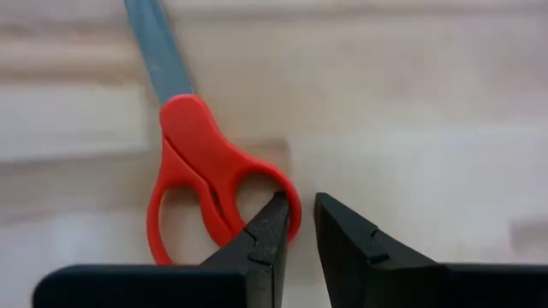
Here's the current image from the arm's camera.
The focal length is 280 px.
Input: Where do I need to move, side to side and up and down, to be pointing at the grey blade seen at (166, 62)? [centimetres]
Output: left 5.1, up 5.3
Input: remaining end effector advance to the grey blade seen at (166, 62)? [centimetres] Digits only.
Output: 1.2
